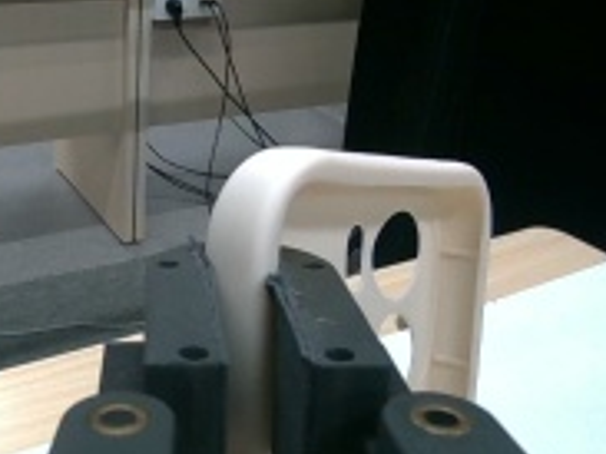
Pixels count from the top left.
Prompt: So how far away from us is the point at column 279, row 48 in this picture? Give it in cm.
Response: About 189.5 centimeters.

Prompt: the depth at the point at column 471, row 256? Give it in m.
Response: About 0.191 meters.

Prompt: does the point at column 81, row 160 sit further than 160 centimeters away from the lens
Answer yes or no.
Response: Yes.

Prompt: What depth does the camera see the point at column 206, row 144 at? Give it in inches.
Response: About 84.7 inches.

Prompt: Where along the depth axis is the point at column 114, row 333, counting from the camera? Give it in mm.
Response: About 1563 millimeters.

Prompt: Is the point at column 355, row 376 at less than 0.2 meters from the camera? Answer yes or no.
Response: Yes.

